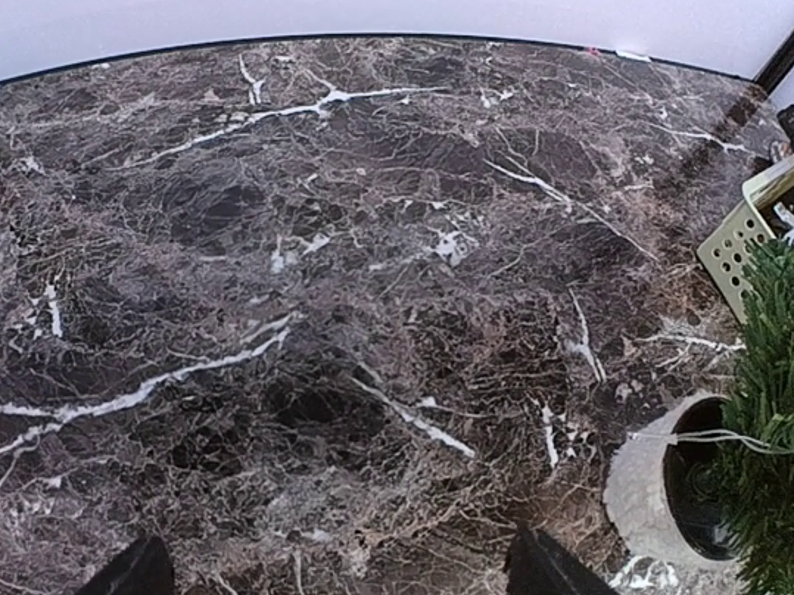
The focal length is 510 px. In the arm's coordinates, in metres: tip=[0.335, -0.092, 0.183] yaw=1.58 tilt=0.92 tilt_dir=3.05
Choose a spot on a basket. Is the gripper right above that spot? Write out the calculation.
Basket: at (722, 254)
Where the gripper would land: (297, 554)
Gap right in the image ≈ 0.351 m
Gap up in the image ≈ 0.192 m
Image right, in the arm's axes = (cos(yaw), sin(yaw)) = (cos(1.58), sin(1.58)) = (-0.009, 1.000)
Image up, in the arm's axes = (-sin(yaw), cos(yaw)) = (-1.000, -0.009)
Move = gap right * image right + gap up * image up = 0.351 * (-0.009, 1.000) + 0.192 * (-1.000, -0.009) = (-0.195, 0.349) m
New position = tip + move = (0.335, -0.092) + (-0.195, 0.349) = (0.140, 0.257) m
Distance to move = sqrt((-0.195)^2 + 0.349^2) = 0.400 m
Lined up (within 0.02 m)? 0.400 >= 0.02, so no
